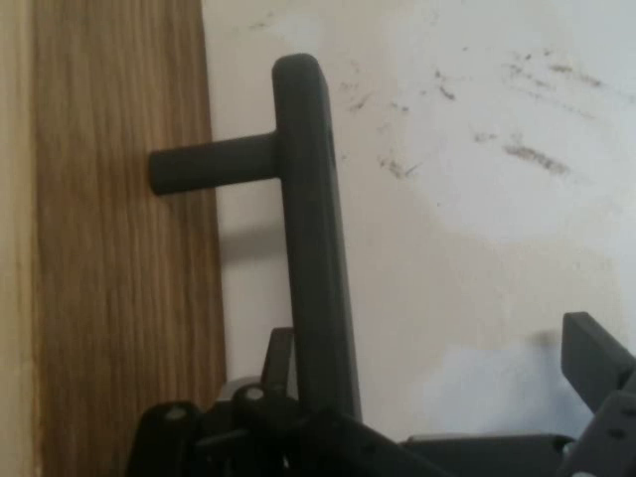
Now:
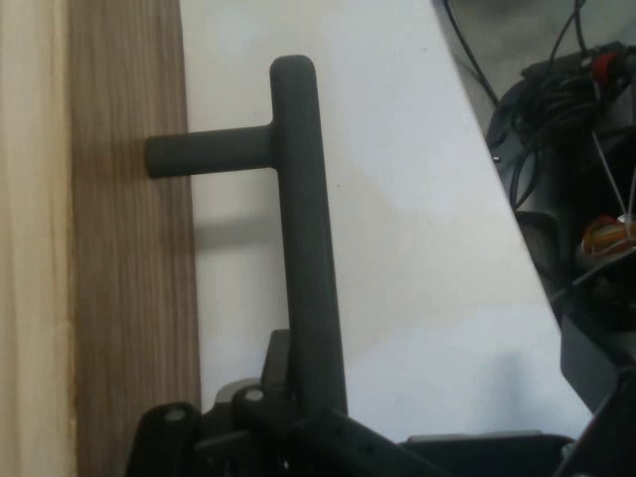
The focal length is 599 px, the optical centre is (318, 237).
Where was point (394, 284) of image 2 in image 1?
out of view
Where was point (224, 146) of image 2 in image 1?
moved
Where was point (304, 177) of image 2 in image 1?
moved
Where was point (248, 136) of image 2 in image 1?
moved
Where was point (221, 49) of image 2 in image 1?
out of view
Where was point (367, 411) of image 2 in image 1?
out of view
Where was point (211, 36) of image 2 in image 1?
out of view
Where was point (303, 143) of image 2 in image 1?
moved
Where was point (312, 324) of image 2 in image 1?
moved
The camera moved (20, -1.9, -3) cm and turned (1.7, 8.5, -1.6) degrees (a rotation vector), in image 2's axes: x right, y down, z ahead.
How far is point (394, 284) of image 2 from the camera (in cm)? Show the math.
Same point in image 1: out of view, so can't triangulate
Estimated depth ≈ 24.1 cm
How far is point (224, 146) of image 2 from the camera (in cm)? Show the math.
Same point in image 1: it moved, so can't triangulate
Estimated depth ≈ 18.3 cm
